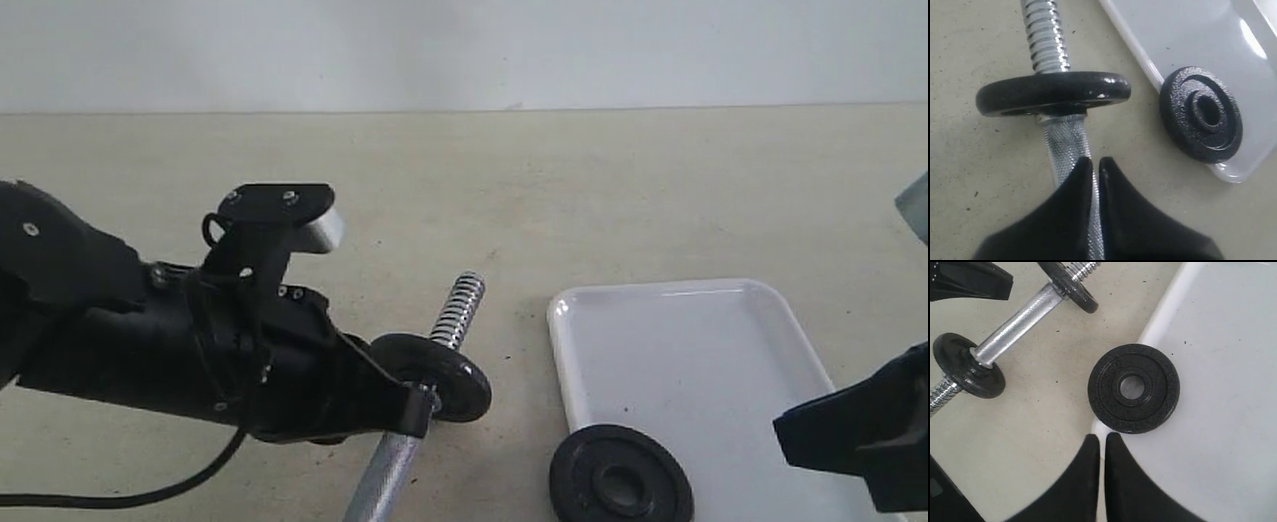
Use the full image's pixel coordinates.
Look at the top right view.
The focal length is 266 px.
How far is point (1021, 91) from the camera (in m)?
0.125
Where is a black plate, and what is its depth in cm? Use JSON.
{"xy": [1201, 114], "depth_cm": 24.1}
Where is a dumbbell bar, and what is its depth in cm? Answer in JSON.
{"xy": [1065, 149], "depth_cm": 15.1}
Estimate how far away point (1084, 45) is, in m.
0.239
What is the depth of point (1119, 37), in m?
0.254
